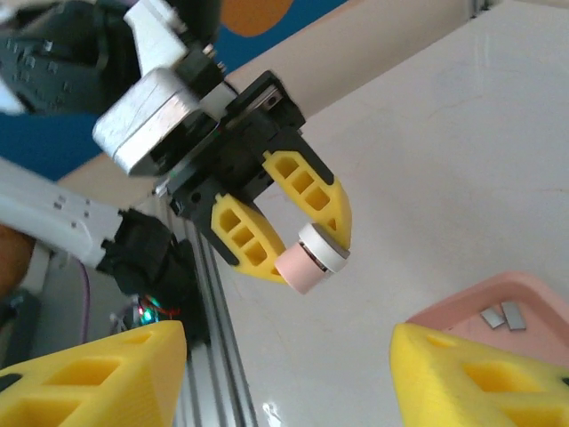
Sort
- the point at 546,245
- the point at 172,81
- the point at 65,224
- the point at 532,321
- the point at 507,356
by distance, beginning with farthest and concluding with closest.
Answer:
the point at 65,224 > the point at 546,245 > the point at 532,321 > the point at 172,81 > the point at 507,356

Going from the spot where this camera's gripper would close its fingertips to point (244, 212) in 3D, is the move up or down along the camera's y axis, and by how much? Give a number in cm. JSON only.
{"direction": "up", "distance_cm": 3.4}

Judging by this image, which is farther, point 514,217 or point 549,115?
point 549,115

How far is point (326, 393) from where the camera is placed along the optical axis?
0.34 metres

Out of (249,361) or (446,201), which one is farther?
(446,201)

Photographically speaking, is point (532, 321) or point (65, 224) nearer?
point (532, 321)

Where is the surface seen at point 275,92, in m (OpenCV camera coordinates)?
(-0.004, -0.069, 0.198)

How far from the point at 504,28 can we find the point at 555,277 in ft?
1.67

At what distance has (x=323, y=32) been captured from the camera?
683mm

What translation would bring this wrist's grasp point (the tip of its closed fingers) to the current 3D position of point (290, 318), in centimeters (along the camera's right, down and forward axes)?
(0.8, 9.1, 32.3)

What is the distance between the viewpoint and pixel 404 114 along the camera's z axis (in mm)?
579

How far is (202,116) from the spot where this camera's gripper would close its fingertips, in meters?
0.10

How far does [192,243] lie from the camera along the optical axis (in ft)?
1.92

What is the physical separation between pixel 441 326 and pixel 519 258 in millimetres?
111

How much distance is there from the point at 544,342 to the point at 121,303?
1.809 feet

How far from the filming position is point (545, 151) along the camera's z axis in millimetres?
421

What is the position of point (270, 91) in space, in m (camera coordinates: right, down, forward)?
(-0.007, -0.069, 0.198)

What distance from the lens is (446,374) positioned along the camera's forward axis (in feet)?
0.21

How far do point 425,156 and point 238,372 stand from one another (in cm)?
38.0

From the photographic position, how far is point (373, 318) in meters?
0.38

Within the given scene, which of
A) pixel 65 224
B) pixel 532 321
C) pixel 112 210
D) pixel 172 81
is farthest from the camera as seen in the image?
pixel 112 210

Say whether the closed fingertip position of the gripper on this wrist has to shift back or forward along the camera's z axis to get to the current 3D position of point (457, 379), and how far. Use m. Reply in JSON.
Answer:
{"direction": "back", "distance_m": 0.031}

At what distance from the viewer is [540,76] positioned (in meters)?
0.51

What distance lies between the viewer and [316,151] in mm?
609

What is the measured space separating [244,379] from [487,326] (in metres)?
0.26

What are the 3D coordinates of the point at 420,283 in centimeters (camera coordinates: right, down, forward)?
(15.0, 7.6, 37.9)

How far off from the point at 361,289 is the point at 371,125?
1.023 feet
